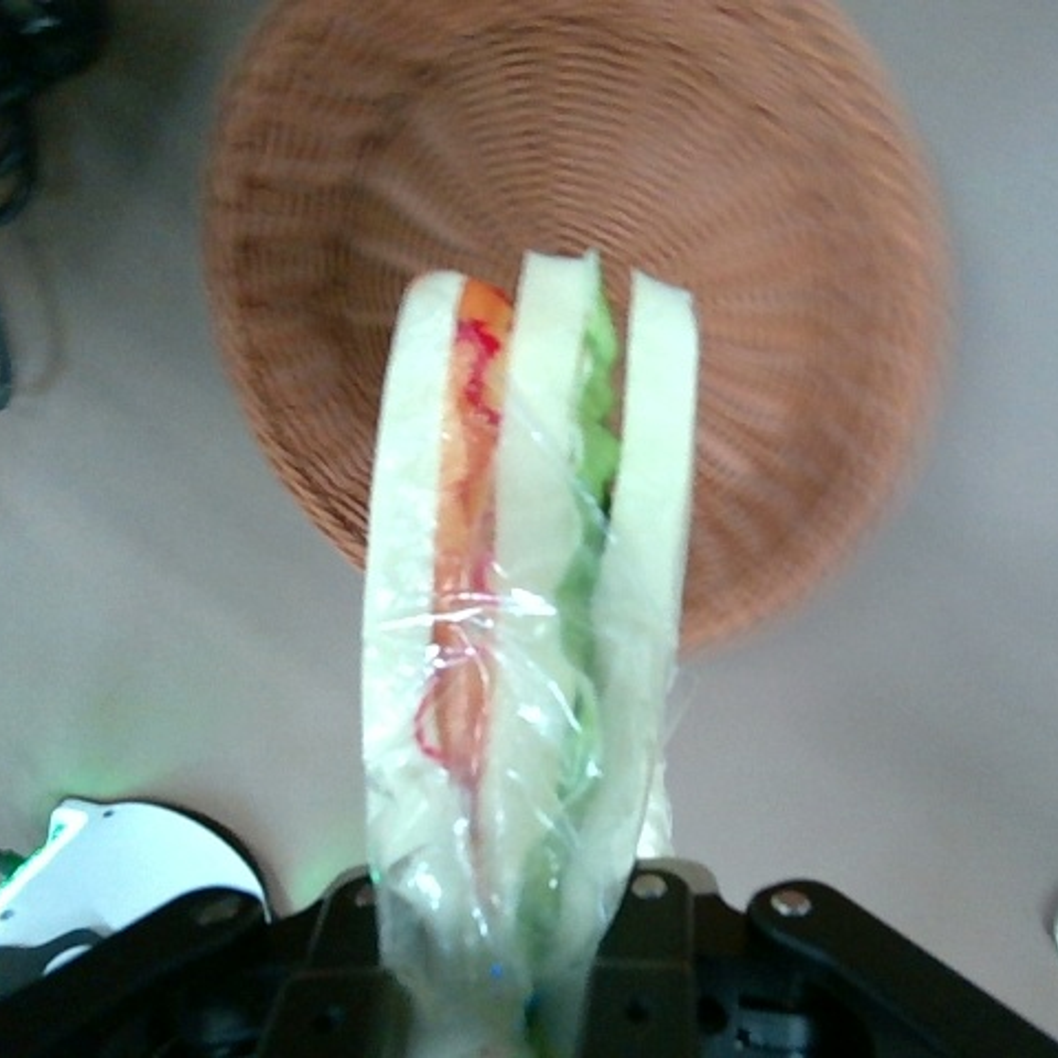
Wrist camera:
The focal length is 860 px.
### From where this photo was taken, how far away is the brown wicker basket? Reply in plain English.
From where the picture was taken, the brown wicker basket is about 0.326m away.

